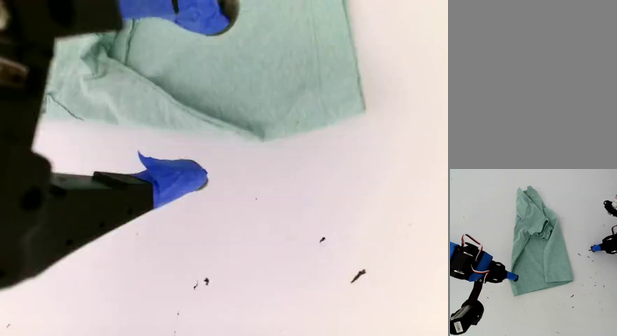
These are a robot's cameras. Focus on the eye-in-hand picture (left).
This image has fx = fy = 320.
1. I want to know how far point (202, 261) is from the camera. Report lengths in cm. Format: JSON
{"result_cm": 28.7}
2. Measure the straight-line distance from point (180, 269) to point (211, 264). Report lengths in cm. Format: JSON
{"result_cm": 2.9}
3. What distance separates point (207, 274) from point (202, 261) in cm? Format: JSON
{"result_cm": 1.2}
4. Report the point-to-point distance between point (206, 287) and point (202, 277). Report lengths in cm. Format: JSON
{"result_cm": 1.0}
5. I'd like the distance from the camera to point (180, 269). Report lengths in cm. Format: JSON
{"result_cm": 29.0}
